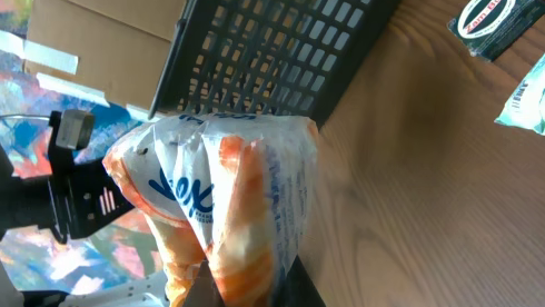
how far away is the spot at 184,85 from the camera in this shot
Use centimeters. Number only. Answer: 50.6
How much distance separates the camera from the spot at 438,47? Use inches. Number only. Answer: 16.8
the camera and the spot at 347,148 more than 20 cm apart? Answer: Yes.
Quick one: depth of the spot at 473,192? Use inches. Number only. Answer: 13.2
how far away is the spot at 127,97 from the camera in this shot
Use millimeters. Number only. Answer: 898
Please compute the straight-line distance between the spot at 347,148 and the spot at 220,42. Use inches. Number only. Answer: 9.2
